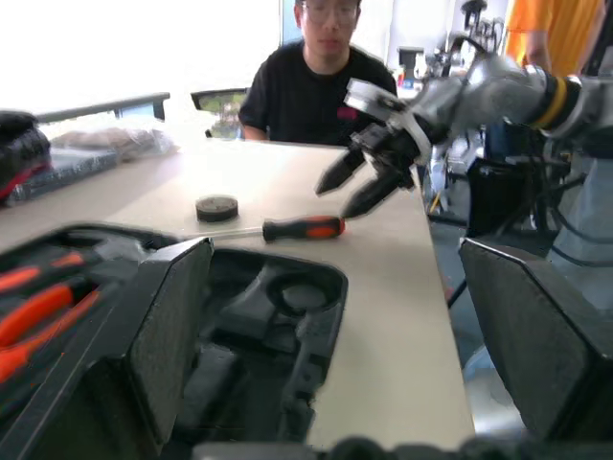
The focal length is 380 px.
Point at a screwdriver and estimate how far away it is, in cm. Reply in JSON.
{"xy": [318, 227], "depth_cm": 41.4}
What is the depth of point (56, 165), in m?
0.58
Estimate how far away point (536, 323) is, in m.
0.07
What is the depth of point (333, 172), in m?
0.47
